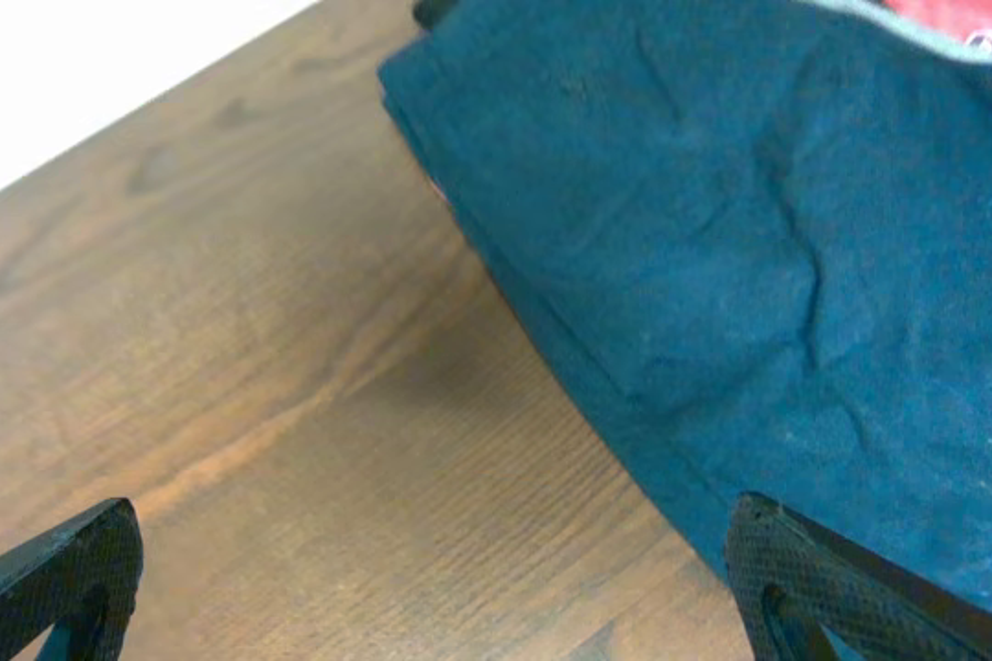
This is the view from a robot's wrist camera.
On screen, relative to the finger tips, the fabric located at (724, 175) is higher.
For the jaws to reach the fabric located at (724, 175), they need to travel 17.7 cm right, 0.7 cm up and 29.3 cm forward.
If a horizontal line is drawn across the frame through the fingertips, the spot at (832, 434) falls above it.
